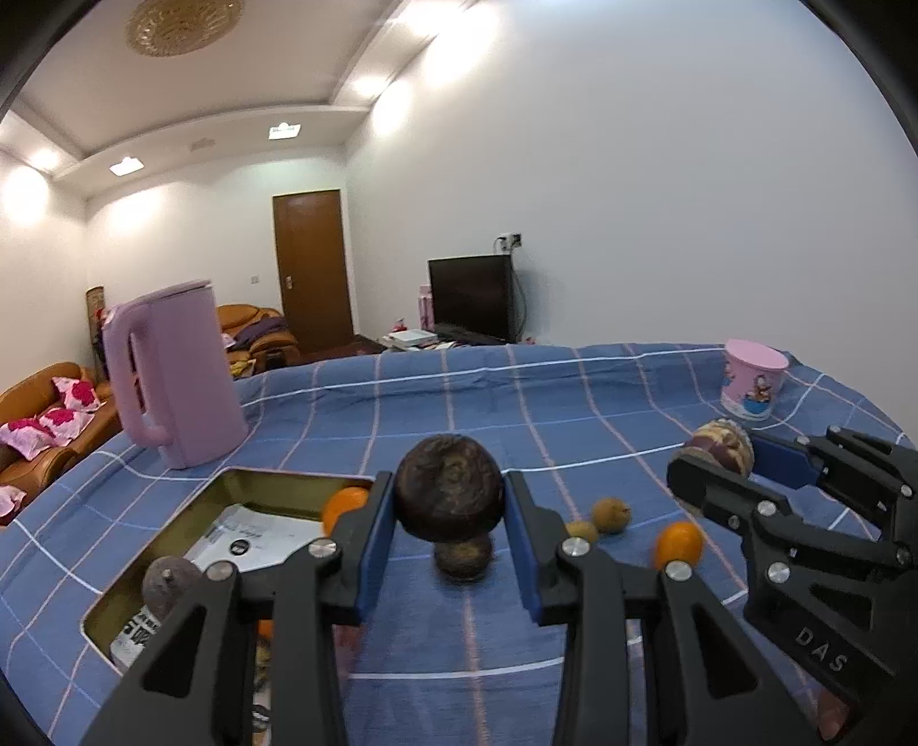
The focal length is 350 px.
Q: Of the statements the pink kettle at (193,418) is nearer or the dark round fruit at (447,480) is nearer, regarding closeness to the lens, which one holds?
A: the dark round fruit is nearer
Q: For someone behind the camera facing the same way, is the pink kettle at (193,418) on their right-hand side?
A: no
Q: If you ran a tape measure from the lens to each object, which of the dark round fruit at (447,480) or the pink kettle at (193,418) would give the smaller reading?
A: the dark round fruit
Q: Is it untrue that the dark round fruit at (447,480) is not right of the pink kettle at (193,418)?
A: yes
